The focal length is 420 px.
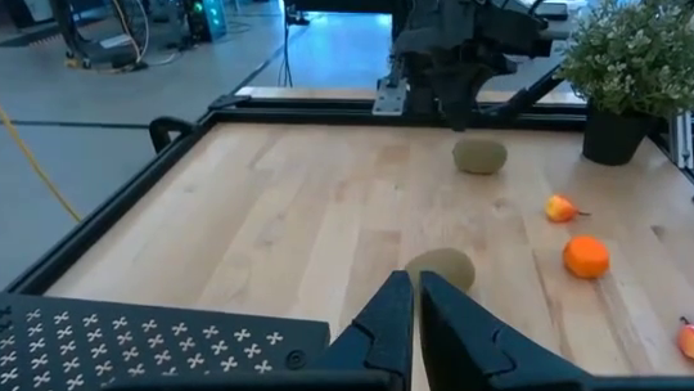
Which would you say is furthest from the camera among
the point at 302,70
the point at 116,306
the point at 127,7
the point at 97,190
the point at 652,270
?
the point at 127,7

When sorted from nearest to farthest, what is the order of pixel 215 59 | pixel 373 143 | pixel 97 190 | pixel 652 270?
pixel 652 270, pixel 373 143, pixel 97 190, pixel 215 59

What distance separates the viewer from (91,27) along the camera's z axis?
4909 millimetres

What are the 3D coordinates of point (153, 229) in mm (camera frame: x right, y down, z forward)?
(-228, 41, 504)

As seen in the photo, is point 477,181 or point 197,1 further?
point 197,1

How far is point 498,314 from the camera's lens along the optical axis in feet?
1.185

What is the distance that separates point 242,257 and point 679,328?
41.6 cm

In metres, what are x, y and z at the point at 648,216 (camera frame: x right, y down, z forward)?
(0.354, 0.025, 0.463)

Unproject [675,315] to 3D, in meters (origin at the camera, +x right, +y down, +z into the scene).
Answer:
(0.291, 0.106, 0.344)

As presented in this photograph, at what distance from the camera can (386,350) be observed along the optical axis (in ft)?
0.209

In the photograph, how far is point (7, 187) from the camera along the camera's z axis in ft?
7.844

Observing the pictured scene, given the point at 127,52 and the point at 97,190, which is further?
the point at 127,52

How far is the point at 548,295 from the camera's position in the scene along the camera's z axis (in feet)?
1.231

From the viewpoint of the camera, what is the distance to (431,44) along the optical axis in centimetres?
40.9

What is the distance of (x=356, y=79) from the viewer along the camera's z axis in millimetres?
3271

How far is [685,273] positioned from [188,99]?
3428 millimetres

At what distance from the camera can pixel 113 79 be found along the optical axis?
3890 millimetres

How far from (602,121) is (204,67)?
4.002 meters

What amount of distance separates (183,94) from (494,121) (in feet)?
10.653

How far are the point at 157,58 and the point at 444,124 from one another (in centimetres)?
436.1

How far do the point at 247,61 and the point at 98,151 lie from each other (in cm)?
182.0

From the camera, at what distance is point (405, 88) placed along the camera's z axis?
30.74 inches

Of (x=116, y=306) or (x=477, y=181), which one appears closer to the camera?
(x=116, y=306)
